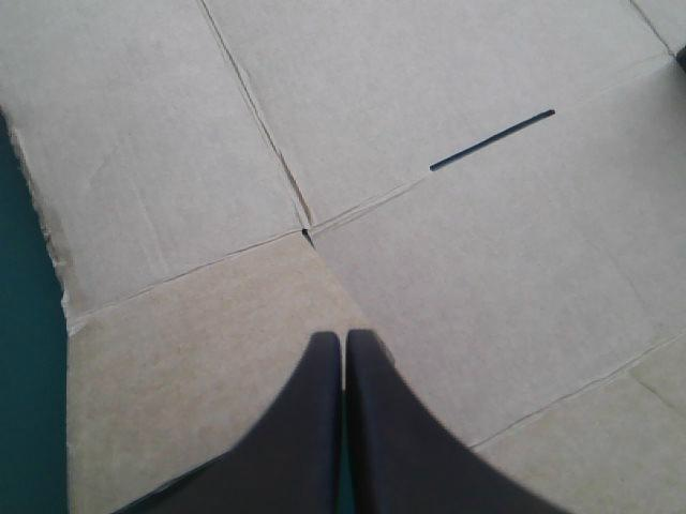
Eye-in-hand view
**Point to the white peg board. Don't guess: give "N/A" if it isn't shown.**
N/A

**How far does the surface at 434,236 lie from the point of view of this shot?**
Roughly 22.0 centimetres.

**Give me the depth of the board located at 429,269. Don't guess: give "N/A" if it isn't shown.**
Roughly 21.6 centimetres.

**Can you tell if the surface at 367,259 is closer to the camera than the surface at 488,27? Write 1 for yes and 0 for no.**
1

